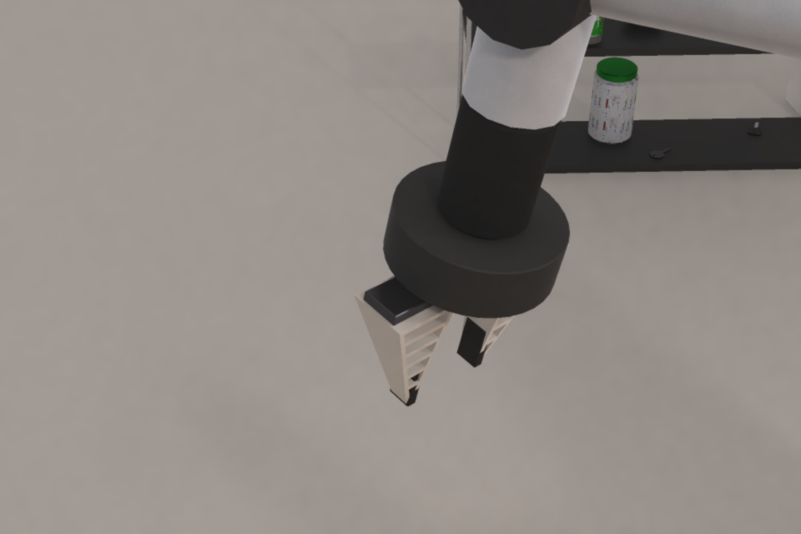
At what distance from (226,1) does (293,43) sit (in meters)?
0.289

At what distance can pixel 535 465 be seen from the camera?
1752 millimetres

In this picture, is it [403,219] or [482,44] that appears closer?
[482,44]

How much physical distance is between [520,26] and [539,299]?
0.461 feet

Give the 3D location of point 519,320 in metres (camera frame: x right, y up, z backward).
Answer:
(0.196, -0.089, -2.010)

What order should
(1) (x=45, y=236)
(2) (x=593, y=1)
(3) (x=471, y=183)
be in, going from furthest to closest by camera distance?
1. (1) (x=45, y=236)
2. (3) (x=471, y=183)
3. (2) (x=593, y=1)

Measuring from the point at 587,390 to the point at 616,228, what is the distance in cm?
44.0

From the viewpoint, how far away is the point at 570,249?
2165 mm

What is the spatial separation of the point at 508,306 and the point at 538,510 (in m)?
1.198

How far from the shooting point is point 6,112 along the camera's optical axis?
2555 millimetres

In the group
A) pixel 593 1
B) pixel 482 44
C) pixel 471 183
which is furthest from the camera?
pixel 471 183

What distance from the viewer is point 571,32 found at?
0.473 m

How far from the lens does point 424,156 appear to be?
241.2 cm

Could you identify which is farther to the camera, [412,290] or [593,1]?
[412,290]

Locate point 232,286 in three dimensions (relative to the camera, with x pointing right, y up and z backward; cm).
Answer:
(-28.8, -3.4, -208.4)

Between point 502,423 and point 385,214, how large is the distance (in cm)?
57.4

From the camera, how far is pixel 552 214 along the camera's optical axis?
56.3 centimetres

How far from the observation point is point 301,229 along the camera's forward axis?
2216mm

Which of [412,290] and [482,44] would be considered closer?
[482,44]

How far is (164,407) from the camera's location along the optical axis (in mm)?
1850

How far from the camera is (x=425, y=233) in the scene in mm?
536

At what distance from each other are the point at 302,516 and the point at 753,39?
135.7 centimetres

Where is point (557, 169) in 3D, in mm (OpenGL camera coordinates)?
(305, 188, -2356)
